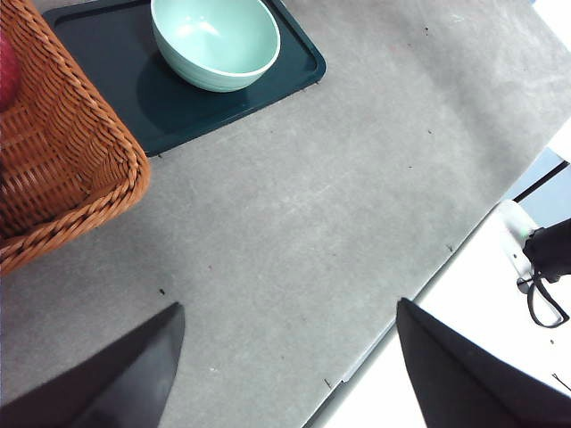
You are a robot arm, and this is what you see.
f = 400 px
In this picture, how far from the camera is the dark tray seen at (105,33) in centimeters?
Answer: 38.5 centimetres
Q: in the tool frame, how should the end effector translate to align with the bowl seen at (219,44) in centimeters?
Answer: 7.9 centimetres left, then 9.0 centimetres up
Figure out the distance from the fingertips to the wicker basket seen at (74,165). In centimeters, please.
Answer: 26.6 centimetres
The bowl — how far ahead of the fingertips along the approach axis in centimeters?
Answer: 36.2 centimetres
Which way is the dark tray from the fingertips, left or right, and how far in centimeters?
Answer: 17.7 centimetres left
